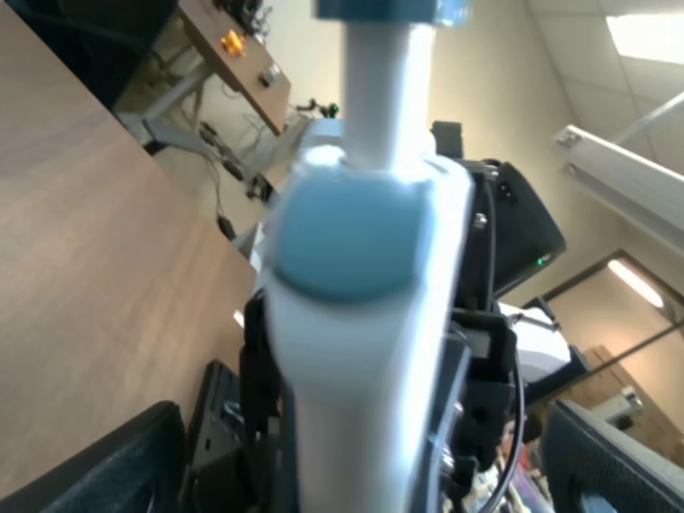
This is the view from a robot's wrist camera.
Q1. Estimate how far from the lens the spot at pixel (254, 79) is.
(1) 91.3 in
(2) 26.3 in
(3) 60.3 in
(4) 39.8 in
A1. (1)

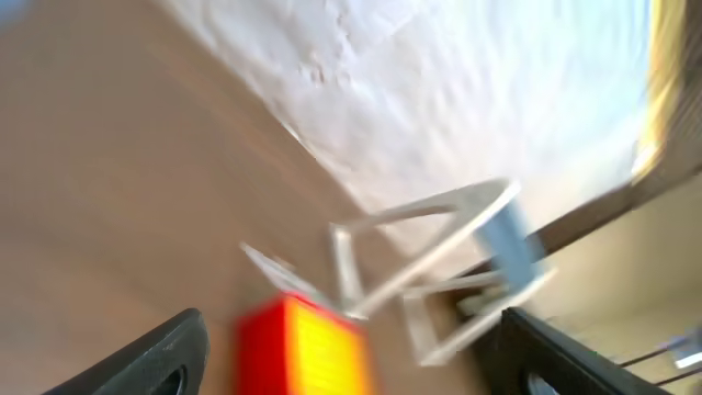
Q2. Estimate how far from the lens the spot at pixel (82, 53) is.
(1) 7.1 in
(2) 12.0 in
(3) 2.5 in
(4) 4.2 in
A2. (2)

